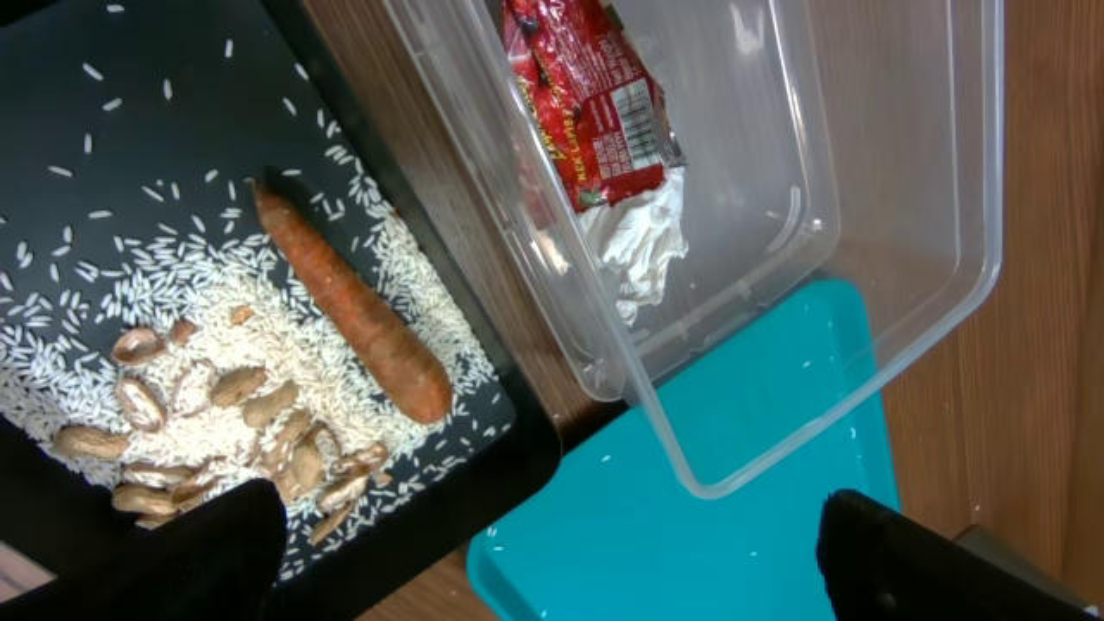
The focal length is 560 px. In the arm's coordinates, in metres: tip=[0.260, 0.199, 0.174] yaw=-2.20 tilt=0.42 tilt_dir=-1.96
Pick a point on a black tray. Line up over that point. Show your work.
Black tray: at (62, 523)
Where the gripper would land: (392, 255)
Error right in the picture ≈ -0.142 m
Error up in the picture ≈ -0.099 m
Picture right, in the arm's axes = (cos(yaw), sin(yaw)) = (cos(-2.20), sin(-2.20)) = (-0.589, -0.808)
Picture up, in the arm's axes = (-sin(yaw), cos(yaw)) = (0.808, -0.589)
Move = error right * picture right + error up * picture up = -0.142 * (-0.589, -0.808) + (-0.099) * (0.808, -0.589) = (0.004, 0.173) m
New position = tip + move = (0.260, 0.199) + (0.004, 0.173) = (0.264, 0.372) m
Length of the move = sqrt(0.004^2 + 0.173^2) = 0.173 m
Already lined up (within 0.02 m)? 0.173 >= 0.02, so no
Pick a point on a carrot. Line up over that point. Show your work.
Carrot: at (401, 363)
Where the gripper would land: (392, 255)
Error right in the picture ≈ -0.003 m
Error up in the picture ≈ -0.043 m
Picture right, in the arm's axes = (cos(yaw), sin(yaw)) = (cos(-2.20), sin(-2.20)) = (-0.589, -0.808)
Picture up, in the arm's axes = (-sin(yaw), cos(yaw)) = (0.808, -0.589)
Move = error right * picture right + error up * picture up = -0.003 * (-0.589, -0.808) + (-0.043) * (0.808, -0.589) = (-0.033, 0.028) m
New position = tip + move = (0.260, 0.199) + (-0.033, 0.028) = (0.227, 0.227) m
Length of the move = sqrt((-0.033)^2 + 0.028^2) = 0.043 m
Already lined up (within 0.02 m)? 0.043 >= 0.02, so no
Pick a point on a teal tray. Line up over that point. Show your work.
Teal tray: at (614, 549)
Where the gripper would land: (392, 255)
Error right in the picture ≈ 0.127 m
Error up in the picture ≈ -0.215 m
Picture right, in the arm's axes = (cos(yaw), sin(yaw)) = (cos(-2.20), sin(-2.20)) = (-0.589, -0.808)
Picture up, in the arm's axes = (-sin(yaw), cos(yaw)) = (0.808, -0.589)
Move = error right * picture right + error up * picture up = 0.127 * (-0.589, -0.808) + (-0.215) * (0.808, -0.589) = (-0.249, 0.024) m
New position = tip + move = (0.260, 0.199) + (-0.249, 0.024) = (0.011, 0.223) m
Length of the move = sqrt((-0.249)^2 + 0.024^2) = 0.250 m
Already lined up (within 0.02 m)? 0.250 >= 0.02, so no
